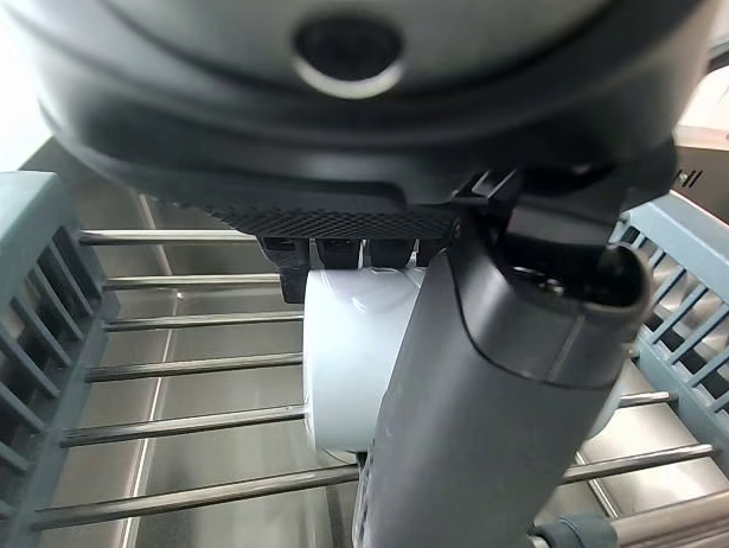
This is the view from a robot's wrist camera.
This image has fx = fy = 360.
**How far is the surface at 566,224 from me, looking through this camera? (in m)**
0.064m, roughly.

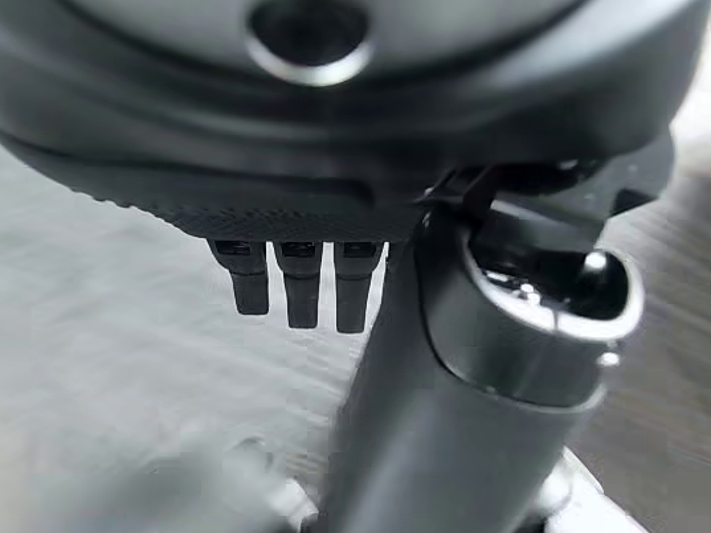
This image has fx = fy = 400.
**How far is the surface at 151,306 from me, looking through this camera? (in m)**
0.569m, roughly.

